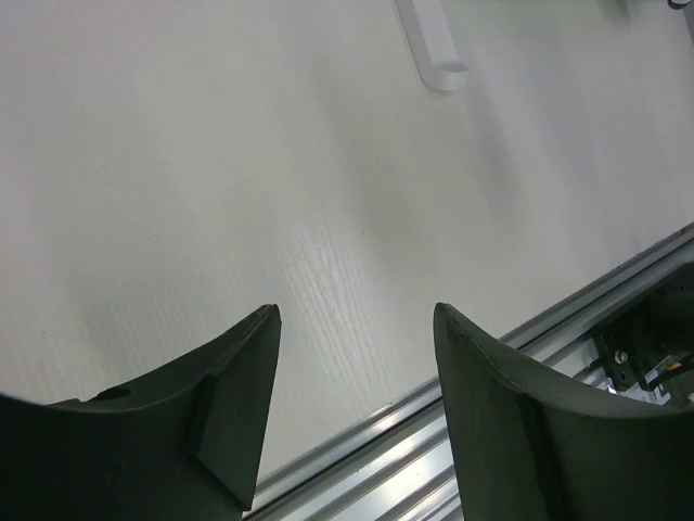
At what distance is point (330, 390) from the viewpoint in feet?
0.98

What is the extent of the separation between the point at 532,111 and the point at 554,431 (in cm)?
41.8

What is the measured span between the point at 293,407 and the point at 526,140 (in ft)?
1.05

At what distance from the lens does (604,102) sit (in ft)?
1.51

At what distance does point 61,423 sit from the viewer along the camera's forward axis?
4.4cm

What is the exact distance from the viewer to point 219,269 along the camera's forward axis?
27.3cm

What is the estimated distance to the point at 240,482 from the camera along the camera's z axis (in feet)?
0.33

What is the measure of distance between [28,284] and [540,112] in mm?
438

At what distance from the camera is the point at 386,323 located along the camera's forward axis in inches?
12.62

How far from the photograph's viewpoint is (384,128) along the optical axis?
337 mm

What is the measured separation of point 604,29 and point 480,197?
0.28m

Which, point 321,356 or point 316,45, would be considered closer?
point 321,356

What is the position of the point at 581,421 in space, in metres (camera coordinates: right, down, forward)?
(0.028, 0.019, 0.051)

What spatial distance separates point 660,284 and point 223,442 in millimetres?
515

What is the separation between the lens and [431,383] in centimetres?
33.3

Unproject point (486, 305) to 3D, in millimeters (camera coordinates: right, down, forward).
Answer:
(115, 38, 364)

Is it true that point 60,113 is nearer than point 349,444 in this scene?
Yes

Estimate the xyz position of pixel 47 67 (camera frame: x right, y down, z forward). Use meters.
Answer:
(-0.178, -0.112, 0.244)

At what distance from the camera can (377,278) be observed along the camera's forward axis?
0.32 m

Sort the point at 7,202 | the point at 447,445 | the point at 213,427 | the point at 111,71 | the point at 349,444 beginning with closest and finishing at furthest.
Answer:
the point at 213,427, the point at 7,202, the point at 111,71, the point at 349,444, the point at 447,445

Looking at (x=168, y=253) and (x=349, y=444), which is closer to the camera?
(x=168, y=253)

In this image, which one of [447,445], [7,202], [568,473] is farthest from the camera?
[447,445]

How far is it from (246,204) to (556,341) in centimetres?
30.7
